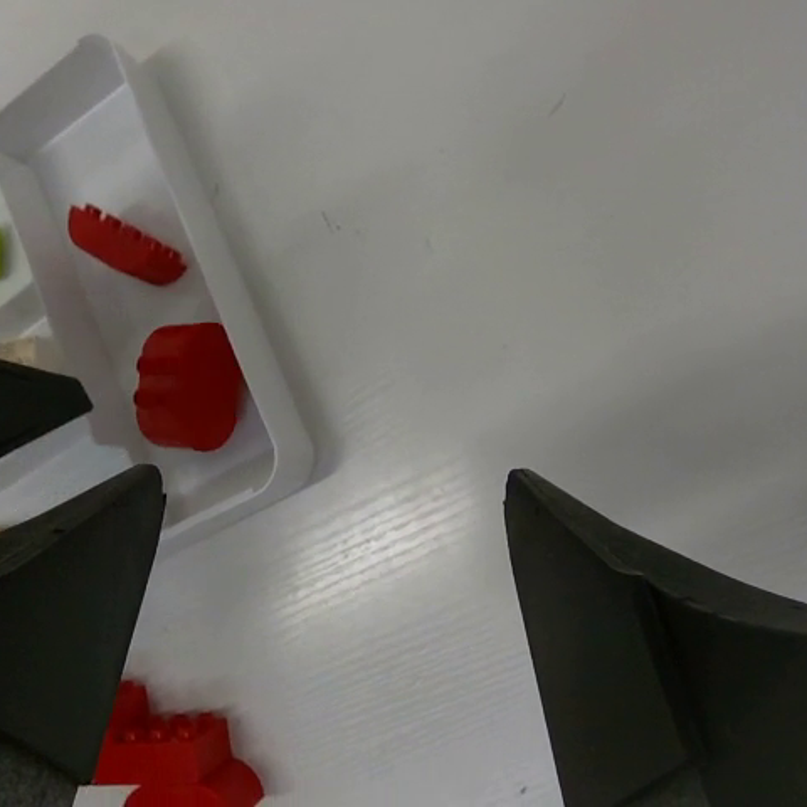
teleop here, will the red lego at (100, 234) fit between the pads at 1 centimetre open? no
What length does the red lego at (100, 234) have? approx. 6.5 centimetres
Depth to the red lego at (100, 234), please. approx. 34.5 centimetres
